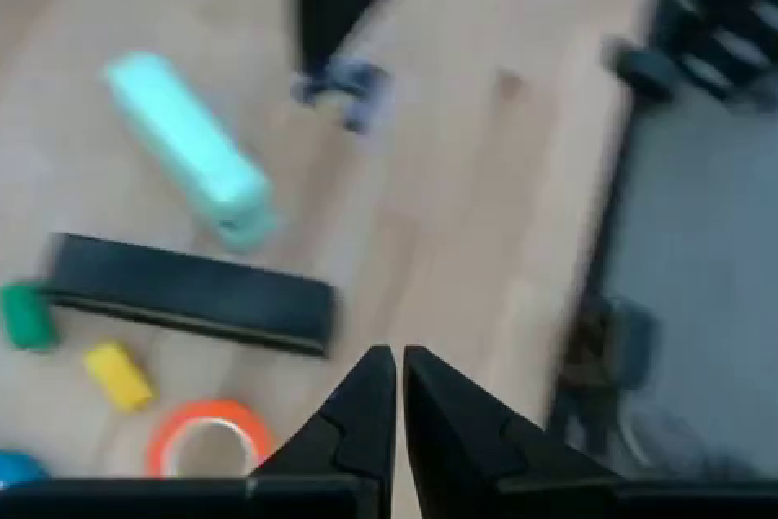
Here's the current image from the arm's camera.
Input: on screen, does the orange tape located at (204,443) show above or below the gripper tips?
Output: Below
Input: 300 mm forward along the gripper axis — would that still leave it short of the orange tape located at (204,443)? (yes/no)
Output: No
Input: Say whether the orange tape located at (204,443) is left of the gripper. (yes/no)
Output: Yes
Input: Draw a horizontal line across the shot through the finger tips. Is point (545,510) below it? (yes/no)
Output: Yes
